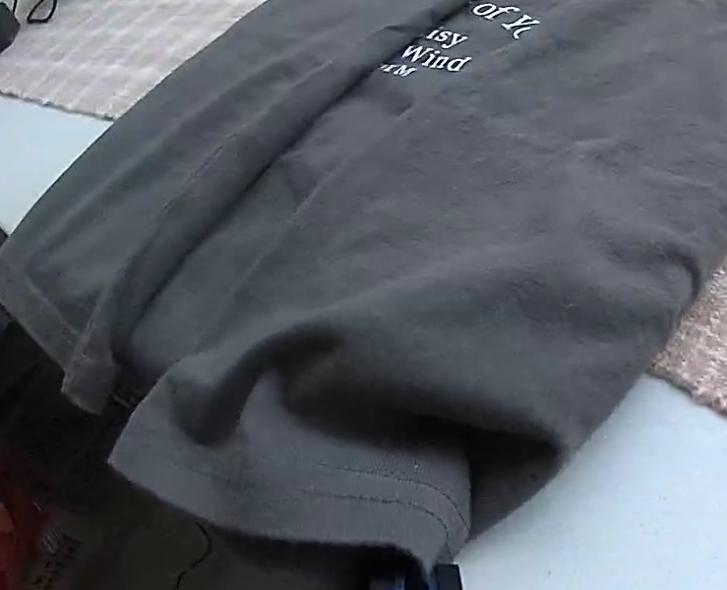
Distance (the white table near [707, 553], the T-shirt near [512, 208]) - 10 centimetres
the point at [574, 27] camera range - 21 centimetres
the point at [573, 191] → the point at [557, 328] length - 5 centimetres
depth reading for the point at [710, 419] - 13 centimetres
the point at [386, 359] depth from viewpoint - 13 centimetres
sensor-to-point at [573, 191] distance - 16 centimetres
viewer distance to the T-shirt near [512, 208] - 16 centimetres
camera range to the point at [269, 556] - 12 centimetres
